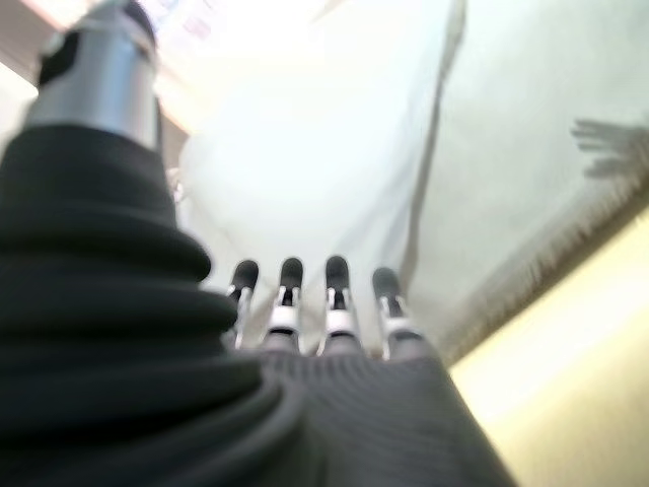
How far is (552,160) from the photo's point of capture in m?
0.492

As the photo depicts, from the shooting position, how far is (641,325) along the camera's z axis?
0.541m

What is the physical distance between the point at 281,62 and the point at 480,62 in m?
0.679

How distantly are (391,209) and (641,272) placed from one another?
0.446 metres

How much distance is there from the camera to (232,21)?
2.678 metres

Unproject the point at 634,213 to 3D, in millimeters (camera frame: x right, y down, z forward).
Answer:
(500, -14, 488)

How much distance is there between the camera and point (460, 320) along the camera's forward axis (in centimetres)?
51.5

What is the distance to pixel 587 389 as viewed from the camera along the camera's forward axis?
0.538 m

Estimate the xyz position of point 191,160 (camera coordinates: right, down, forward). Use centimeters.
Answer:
(-39.2, -22.4, 114.6)

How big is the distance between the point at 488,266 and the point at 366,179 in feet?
0.764

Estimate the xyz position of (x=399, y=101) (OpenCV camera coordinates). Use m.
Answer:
(0.169, -0.209, 0.554)

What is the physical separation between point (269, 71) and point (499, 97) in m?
0.772

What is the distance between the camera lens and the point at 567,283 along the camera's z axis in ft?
1.723

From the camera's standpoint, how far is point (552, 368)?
581 mm

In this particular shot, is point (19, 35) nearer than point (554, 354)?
No

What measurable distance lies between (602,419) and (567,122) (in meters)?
0.465

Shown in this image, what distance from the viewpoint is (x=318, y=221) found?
55.3 centimetres

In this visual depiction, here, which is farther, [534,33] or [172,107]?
[172,107]

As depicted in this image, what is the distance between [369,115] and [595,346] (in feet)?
1.851

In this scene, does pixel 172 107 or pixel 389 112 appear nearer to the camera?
pixel 389 112

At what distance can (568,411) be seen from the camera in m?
0.539
